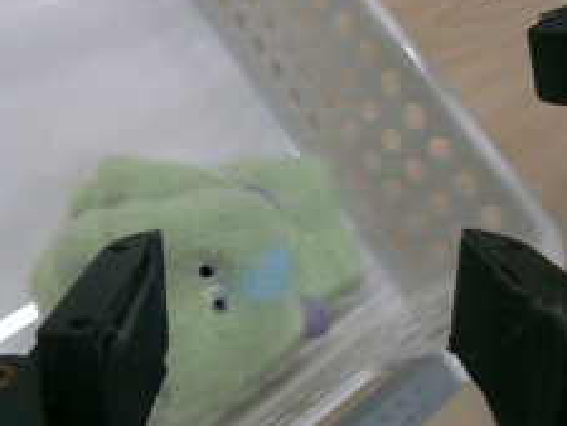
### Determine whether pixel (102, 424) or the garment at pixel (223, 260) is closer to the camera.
Pixel (102, 424).

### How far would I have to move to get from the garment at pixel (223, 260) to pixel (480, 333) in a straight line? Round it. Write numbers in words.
Ten centimetres.

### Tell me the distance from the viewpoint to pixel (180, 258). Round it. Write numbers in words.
Sixteen centimetres.

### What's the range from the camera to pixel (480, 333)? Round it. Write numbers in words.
Eight centimetres.

